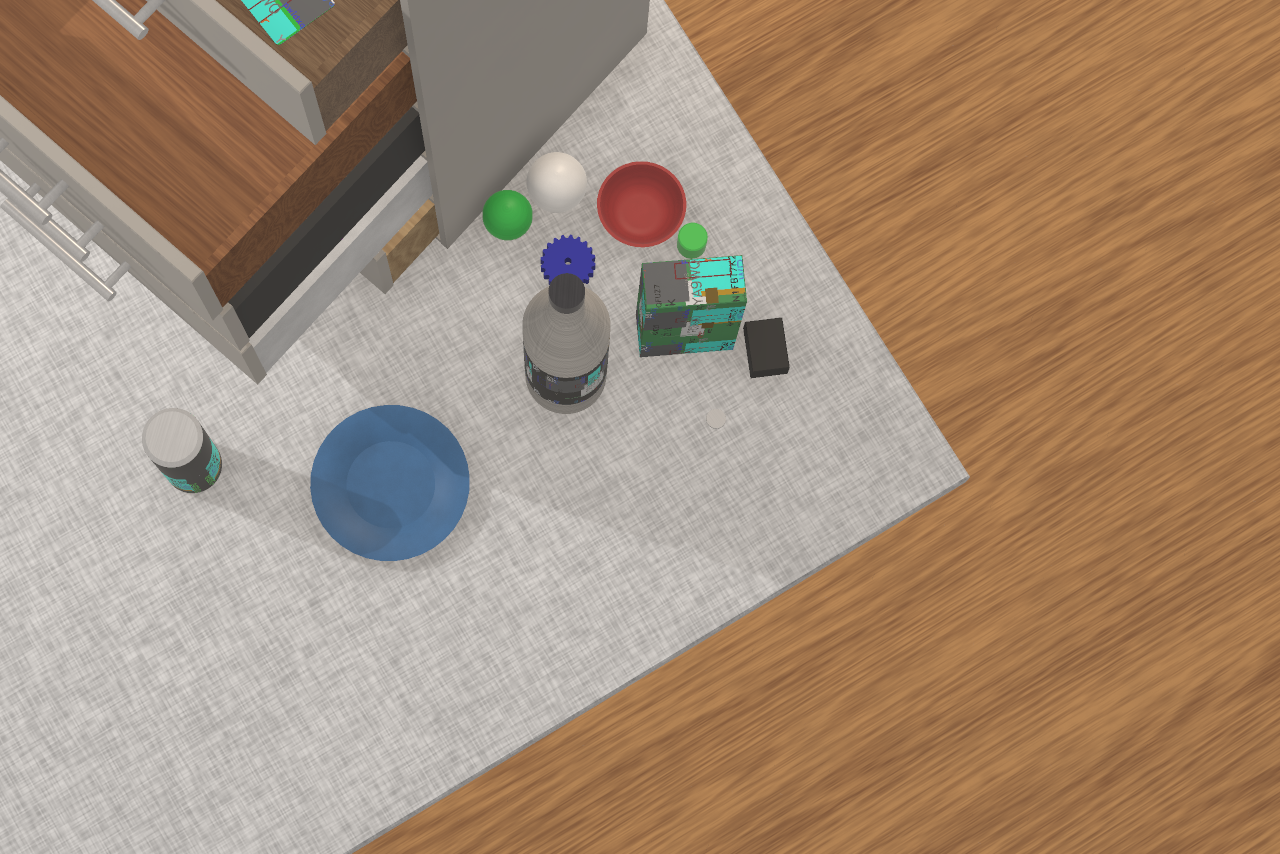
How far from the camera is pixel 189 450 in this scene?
2154 mm

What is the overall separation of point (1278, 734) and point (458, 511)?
1296mm

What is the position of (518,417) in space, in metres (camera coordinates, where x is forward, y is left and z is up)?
(2.306, 0.113, 0.009)

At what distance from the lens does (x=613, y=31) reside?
7.456 feet

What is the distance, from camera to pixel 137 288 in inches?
91.34

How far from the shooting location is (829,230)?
10.507ft

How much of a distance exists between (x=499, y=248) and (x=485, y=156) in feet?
0.490

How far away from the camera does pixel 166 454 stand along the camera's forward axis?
215.3cm

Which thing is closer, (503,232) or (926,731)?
(503,232)

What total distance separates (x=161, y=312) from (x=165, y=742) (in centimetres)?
40.0

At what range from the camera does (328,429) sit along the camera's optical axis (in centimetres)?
229.8

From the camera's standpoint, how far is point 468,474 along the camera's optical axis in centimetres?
227.9

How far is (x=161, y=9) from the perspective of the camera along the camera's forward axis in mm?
1828

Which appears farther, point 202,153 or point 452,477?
point 452,477

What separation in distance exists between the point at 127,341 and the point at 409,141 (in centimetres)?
43.0

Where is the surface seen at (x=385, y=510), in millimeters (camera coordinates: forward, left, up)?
(2280, 234, -77)

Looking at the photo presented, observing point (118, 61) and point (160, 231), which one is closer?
point (160, 231)
